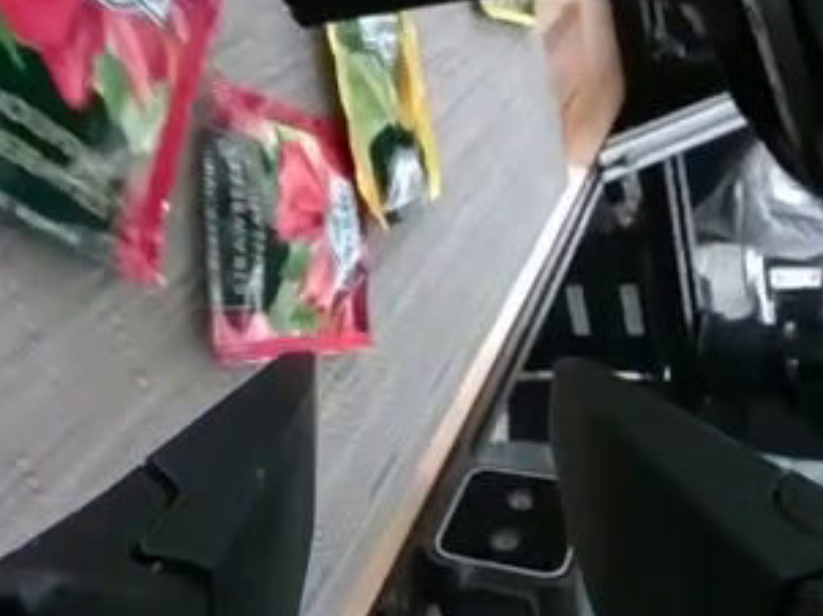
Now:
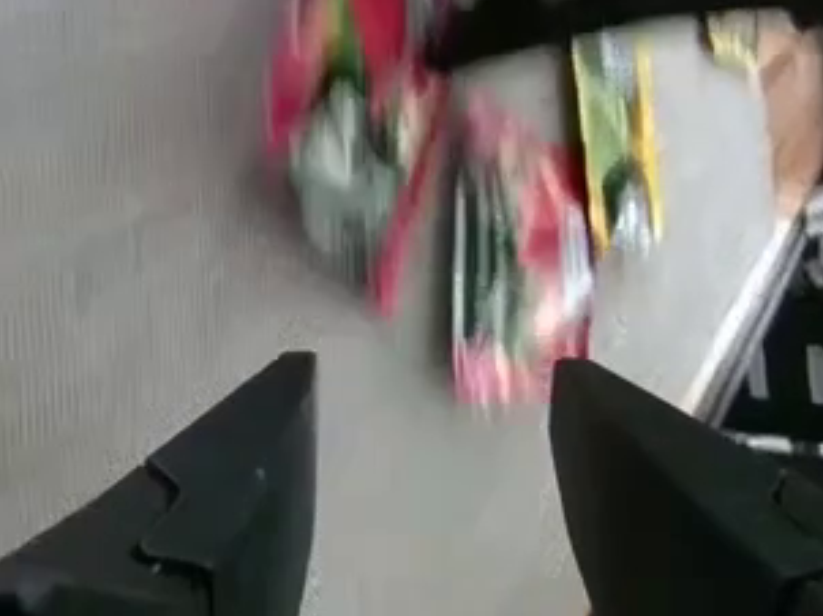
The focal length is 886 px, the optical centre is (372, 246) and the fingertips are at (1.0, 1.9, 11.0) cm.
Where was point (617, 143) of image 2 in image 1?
[383, 109]
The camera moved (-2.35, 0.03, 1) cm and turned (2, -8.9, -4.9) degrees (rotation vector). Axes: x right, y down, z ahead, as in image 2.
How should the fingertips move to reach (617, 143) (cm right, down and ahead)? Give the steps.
In image 1: (383, 109)
Lens distortion: small
Without the rotation = (383, 109) rotated by (-2, 8.9, 4.9) degrees = (532, 146)
Parallax in x = 532 - 617 = -85 px
Pixels from centre = 532 - 372 = 160 px
Depth = (focal length × move right - pixels from centre × move ahead) / parallax = (886 × (-2.35) - 160 × 1) / (-85) = (-2082.1 - 160) / (-85) = -2242.1 / (-85) = 26.4 cm
Right of the camera = (x - centre x) × depth / focal length = (617 - 372) × 26.4 / 886 = 7.3 cm
Down from the camera = (y - centre y) × depth / focal length = (143 - 246) × 26.4 / 886 = -3.1 cm
From the fingertips = (right, down, depth) - fingertips = (7.3, -3.1, 26.4) - (1.0, 1.9, 11.0) = (6.3, -5.0, 15.4) cm
Between the fingers? no
